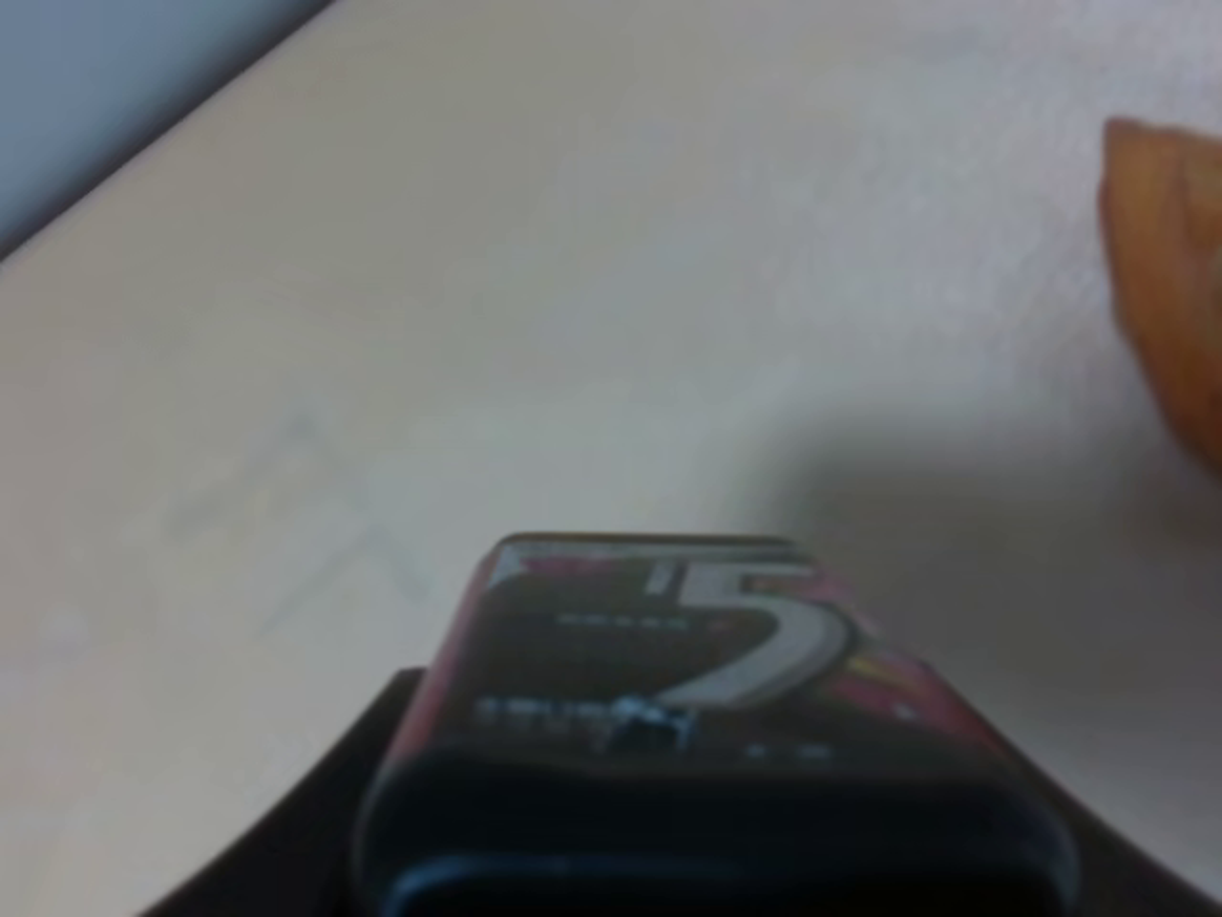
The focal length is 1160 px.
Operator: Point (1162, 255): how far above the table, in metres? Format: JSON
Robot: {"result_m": 0.027}
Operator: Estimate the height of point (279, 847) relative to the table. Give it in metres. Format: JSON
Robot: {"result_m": 0.178}
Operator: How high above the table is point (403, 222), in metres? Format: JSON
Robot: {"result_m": 0.000}
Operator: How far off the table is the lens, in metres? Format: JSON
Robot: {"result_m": 0.260}
